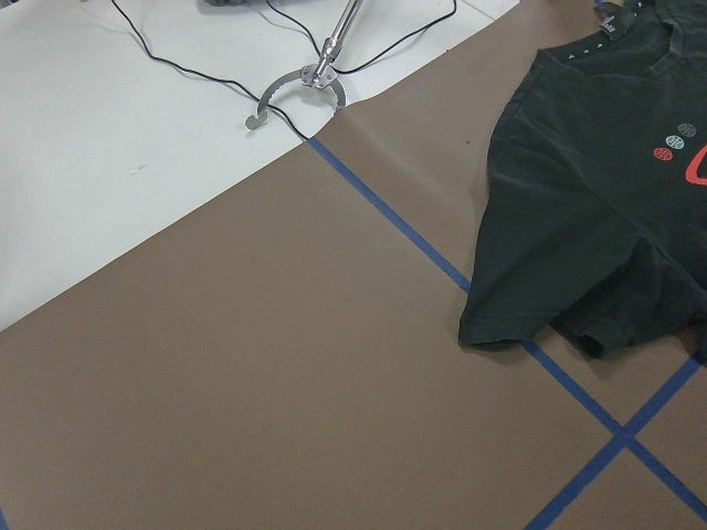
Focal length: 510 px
> distance camera the surface at (29,194)
Answer in m. Number only.
0.669
> Is the surface at (382,322) less than 0.9 m from the camera?
Yes
> Please report the distance between the lens and the surface at (156,336). Answer in m. Number only.
0.451
> Please tell me the depth of the surface at (192,27) as seen from the camera. Answer in m. Number only.
0.825
> Where along the depth axis is the surface at (160,56), counting from the camera? Answer in m. Number only.
0.793
> Estimate how far from the lens the surface at (676,356) is. Answer in m. Number only.
0.416
> Find the depth of the surface at (265,175). Answer in m. Number only.
0.530
